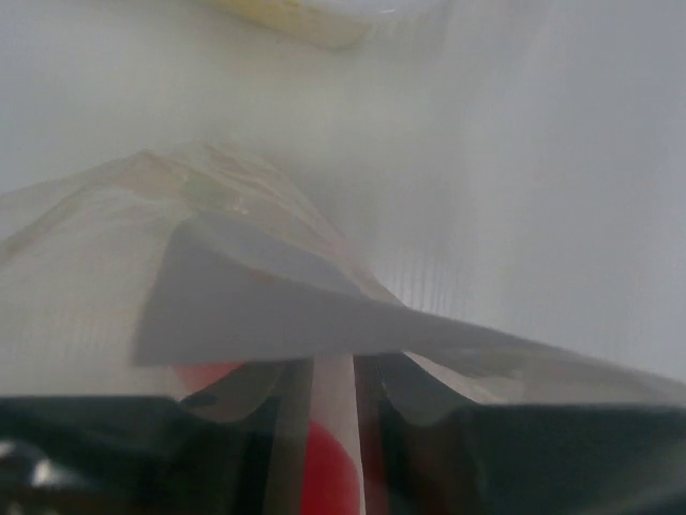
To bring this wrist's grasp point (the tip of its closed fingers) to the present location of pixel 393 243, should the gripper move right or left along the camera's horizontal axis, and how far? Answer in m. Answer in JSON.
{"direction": "right", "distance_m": 0.033}

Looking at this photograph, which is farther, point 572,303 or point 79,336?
point 572,303

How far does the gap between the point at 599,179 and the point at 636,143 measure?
0.034 meters

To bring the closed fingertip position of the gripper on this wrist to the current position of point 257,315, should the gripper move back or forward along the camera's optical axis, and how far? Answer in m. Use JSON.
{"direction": "forward", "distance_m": 0.079}

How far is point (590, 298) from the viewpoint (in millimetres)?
254

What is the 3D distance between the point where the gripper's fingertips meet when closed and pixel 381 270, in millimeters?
99

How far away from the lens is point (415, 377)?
0.289 ft

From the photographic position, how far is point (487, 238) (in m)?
0.250

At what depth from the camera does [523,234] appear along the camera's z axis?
9.90 inches

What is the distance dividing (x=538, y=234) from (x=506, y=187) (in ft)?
0.113

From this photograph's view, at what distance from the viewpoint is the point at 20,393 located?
22.6cm

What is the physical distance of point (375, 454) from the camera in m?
0.080

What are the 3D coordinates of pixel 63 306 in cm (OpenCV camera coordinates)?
(-15.3, 2.5, 22.8)

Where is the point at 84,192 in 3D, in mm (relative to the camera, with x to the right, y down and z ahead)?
(-142, -38, 229)

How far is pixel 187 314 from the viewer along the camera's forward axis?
0.229m

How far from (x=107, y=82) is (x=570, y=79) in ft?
0.901

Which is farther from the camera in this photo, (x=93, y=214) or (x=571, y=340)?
(x=571, y=340)

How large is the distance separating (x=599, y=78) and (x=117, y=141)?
0.956ft

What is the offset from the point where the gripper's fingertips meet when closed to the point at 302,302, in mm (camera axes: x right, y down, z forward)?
(-18, 2, 78)

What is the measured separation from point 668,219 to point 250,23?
0.919 ft

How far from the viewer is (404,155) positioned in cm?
24.7

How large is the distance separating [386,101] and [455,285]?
0.116 metres

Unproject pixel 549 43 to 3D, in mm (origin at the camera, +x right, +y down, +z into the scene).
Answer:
(128, -135, 257)

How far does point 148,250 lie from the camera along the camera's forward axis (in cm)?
23.1

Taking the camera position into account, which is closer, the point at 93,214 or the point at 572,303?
the point at 93,214
